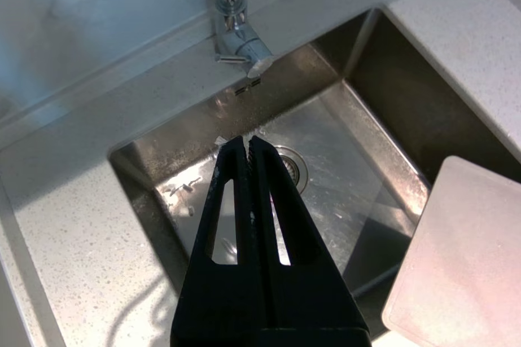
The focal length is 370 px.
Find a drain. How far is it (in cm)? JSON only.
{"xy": [294, 160], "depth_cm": 77.2}
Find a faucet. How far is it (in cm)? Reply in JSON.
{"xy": [241, 45], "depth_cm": 54.8}
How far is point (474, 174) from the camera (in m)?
0.517
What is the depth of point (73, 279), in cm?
51.6
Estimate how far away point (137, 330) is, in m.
0.489
